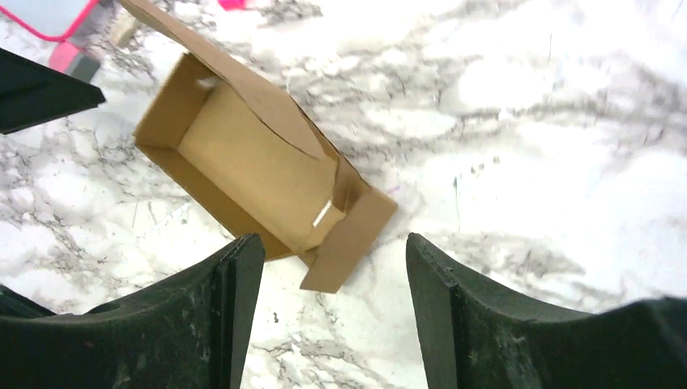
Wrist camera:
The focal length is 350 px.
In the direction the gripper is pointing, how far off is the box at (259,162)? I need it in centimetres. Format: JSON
{"value_cm": 16.0}
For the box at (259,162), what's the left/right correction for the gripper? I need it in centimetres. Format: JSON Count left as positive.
{"left_cm": 7.7}
